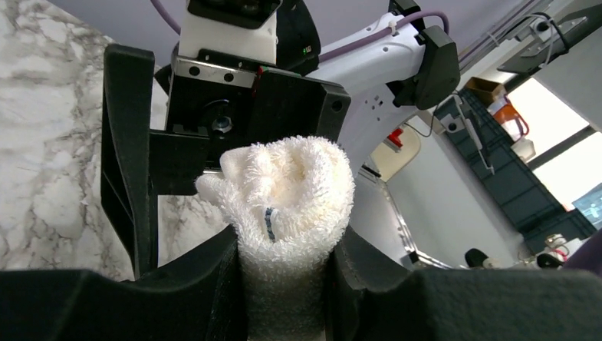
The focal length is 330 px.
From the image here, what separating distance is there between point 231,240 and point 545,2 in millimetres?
1019

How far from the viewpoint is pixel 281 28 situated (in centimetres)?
26.2

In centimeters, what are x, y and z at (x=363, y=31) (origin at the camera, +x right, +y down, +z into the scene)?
(7.0, -15.5, 36.7)

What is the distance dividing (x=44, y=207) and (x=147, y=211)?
0.277 meters

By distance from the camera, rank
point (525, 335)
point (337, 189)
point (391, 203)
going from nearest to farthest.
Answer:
point (525, 335)
point (337, 189)
point (391, 203)

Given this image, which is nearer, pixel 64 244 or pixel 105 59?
pixel 105 59

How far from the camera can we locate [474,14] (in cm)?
79.8

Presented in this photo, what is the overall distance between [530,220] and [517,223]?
0.083 m

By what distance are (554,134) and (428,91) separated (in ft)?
8.310

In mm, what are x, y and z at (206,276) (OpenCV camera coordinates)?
(-20, 22, 70)

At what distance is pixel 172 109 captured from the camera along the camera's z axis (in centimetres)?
20.9

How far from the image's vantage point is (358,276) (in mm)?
72

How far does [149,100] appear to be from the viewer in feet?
0.557

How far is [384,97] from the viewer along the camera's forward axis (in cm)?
44.8

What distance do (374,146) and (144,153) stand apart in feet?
1.284

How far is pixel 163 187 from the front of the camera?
22.4 centimetres

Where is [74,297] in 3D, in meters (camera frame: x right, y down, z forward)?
(-0.022, 0.012, 0.033)

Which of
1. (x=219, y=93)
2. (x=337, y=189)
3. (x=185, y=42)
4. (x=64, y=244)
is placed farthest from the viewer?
(x=64, y=244)

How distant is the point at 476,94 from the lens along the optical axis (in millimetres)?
2688

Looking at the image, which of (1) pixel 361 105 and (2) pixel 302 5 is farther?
(1) pixel 361 105

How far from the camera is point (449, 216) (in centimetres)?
244.9

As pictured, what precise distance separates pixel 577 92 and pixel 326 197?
287.9 centimetres

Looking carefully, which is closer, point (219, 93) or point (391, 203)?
point (219, 93)
